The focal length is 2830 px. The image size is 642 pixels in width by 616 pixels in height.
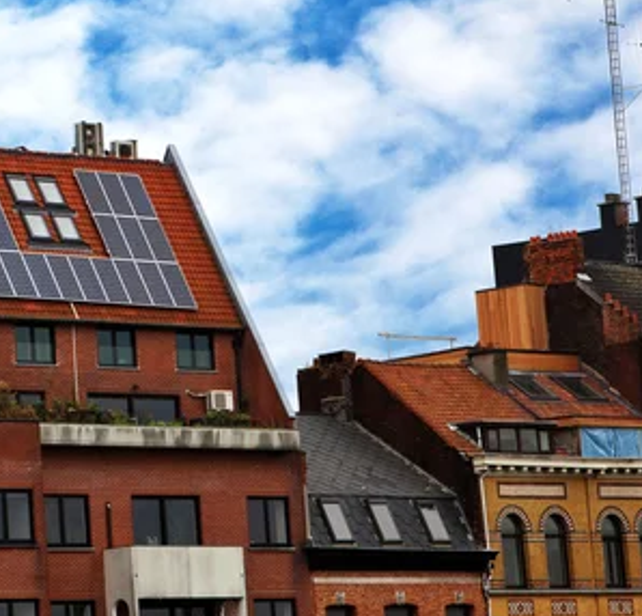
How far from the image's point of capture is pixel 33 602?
7966 centimetres

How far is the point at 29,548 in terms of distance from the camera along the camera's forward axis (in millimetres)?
79656

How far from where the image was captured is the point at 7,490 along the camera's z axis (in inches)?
3123
